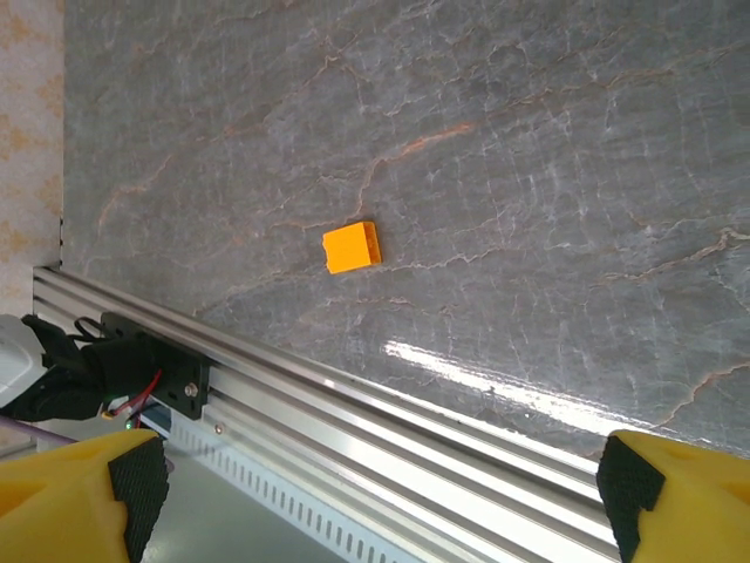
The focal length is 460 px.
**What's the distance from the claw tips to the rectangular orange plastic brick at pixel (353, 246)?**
About 24.9cm.

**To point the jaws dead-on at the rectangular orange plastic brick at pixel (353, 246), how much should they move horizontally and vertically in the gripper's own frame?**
2.0cm left; 5.4cm down.

